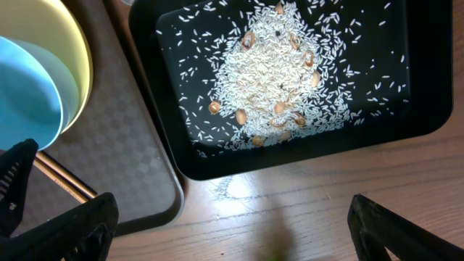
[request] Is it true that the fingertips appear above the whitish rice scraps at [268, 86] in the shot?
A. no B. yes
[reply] A.
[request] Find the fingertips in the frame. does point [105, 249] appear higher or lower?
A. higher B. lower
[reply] B.
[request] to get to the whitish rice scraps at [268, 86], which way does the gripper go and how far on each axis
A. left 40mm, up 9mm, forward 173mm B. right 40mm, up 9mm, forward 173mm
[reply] B.
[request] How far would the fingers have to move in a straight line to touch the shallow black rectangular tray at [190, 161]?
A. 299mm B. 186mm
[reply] B.
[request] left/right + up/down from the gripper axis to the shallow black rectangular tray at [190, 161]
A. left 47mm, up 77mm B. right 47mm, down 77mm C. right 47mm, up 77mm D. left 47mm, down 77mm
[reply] D.
